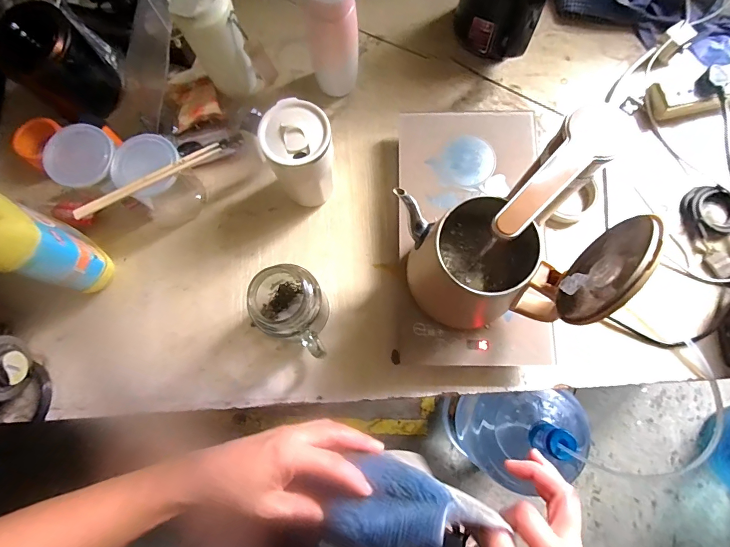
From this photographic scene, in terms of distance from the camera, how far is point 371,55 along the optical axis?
0.642 m

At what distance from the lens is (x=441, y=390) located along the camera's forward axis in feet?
1.706

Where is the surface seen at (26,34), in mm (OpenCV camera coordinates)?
(-455, -319, 526)

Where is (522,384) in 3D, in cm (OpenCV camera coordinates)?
(21.5, 15.3, 51.9)

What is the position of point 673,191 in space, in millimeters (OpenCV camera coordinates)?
(459, -121, 578)

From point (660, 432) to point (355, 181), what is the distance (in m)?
1.226

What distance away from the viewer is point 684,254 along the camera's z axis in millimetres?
549

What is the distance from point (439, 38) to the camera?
649 mm

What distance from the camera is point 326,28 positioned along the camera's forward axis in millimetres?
492

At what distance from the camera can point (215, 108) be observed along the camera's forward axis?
615mm

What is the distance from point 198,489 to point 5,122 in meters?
0.701

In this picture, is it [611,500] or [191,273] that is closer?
[191,273]

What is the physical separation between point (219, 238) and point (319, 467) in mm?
393

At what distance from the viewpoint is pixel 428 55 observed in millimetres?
641

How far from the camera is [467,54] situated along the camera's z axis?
2.106ft

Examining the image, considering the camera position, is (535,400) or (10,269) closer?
(10,269)

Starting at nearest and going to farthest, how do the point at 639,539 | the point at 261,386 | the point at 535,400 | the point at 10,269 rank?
the point at 10,269
the point at 261,386
the point at 535,400
the point at 639,539

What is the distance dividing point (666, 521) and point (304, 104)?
1465 millimetres

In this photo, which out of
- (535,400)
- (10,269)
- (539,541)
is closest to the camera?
(539,541)

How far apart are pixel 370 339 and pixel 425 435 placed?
77.7cm

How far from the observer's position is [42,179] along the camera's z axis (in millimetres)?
603

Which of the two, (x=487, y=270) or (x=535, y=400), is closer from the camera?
(x=487, y=270)

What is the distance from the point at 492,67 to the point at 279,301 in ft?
1.667
